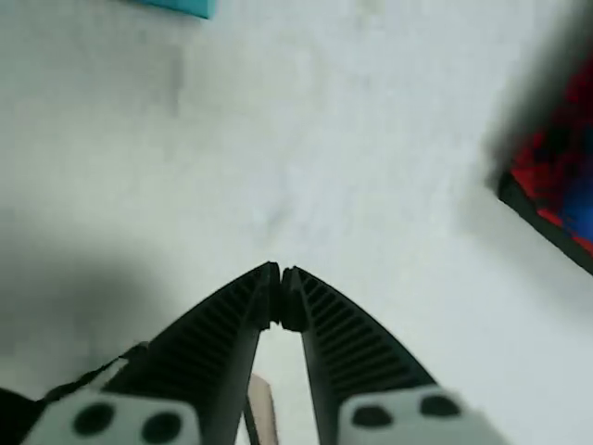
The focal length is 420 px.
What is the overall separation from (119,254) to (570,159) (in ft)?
0.708

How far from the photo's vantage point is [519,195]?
20.3 centimetres

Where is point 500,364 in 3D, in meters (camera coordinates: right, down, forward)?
(0.114, 0.083, 0.245)

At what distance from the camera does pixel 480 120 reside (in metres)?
0.210

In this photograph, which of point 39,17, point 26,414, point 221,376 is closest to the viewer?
point 221,376

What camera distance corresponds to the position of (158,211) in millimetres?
205

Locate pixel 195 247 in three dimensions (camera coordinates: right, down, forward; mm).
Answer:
(-56, 12, 211)

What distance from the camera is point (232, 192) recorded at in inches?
8.10

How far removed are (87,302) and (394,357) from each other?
0.581 feet

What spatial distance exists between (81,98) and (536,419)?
12.14 inches

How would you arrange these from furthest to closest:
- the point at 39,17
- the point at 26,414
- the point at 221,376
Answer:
the point at 26,414 > the point at 39,17 > the point at 221,376

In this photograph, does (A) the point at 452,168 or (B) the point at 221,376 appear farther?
(A) the point at 452,168

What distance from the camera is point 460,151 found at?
0.213m

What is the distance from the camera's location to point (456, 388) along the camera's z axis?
246mm

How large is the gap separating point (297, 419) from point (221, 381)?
0.576 feet

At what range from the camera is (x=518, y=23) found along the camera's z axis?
202 mm

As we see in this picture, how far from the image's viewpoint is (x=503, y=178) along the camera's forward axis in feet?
0.713

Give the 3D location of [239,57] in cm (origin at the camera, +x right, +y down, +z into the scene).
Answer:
(-3.0, -7.6, 19.2)

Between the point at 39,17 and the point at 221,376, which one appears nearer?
the point at 221,376

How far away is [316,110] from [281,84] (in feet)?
0.067

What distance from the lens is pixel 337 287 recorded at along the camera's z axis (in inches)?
8.79

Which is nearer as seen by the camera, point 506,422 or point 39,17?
point 39,17

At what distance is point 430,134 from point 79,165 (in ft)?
0.557
